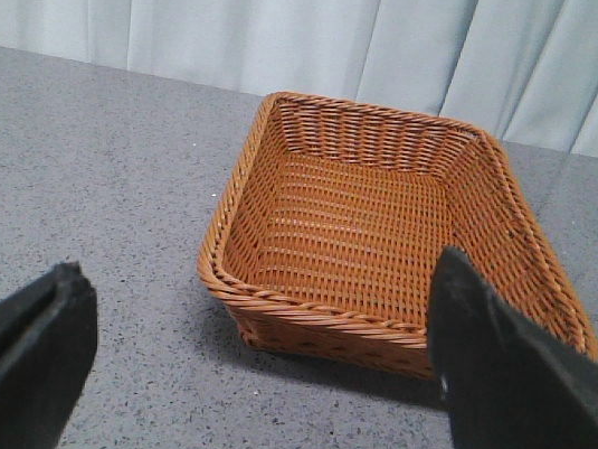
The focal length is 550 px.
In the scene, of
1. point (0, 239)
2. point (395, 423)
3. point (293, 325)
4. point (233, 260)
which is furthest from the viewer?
point (0, 239)

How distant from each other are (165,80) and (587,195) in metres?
0.550

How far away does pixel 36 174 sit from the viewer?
49.4 centimetres

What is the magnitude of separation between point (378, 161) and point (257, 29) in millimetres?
251

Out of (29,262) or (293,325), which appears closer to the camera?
(293,325)

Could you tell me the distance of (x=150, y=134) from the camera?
59.5cm

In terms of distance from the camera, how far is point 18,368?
0.076 metres

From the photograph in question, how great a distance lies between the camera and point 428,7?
2.167ft

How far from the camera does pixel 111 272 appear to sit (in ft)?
1.330

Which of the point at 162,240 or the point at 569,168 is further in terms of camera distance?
the point at 569,168

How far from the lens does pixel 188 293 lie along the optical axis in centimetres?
40.1

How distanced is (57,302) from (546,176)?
69.7 cm

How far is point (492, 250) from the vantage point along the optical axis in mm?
458

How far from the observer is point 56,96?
2.078ft

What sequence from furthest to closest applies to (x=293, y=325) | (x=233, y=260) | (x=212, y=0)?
(x=212, y=0) → (x=233, y=260) → (x=293, y=325)

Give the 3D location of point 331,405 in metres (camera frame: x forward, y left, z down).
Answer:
(0.346, -0.019, 0.110)

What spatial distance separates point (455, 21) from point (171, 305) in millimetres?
502

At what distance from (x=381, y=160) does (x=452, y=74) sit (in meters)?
0.199

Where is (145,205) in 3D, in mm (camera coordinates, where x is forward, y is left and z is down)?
(484, 136, -17)

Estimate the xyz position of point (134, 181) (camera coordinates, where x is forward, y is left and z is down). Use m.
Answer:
(0.511, 0.155, -0.040)

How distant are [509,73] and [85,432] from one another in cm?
62.9

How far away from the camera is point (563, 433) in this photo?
0.074 metres

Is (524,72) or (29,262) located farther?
(524,72)
